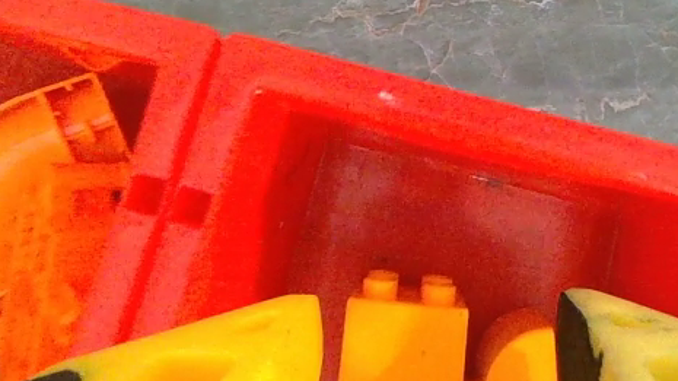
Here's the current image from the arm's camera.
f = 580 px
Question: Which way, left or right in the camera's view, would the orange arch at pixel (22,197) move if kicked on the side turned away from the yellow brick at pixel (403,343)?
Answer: right

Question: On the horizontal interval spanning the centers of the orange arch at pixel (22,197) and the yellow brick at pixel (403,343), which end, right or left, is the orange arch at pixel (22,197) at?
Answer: left

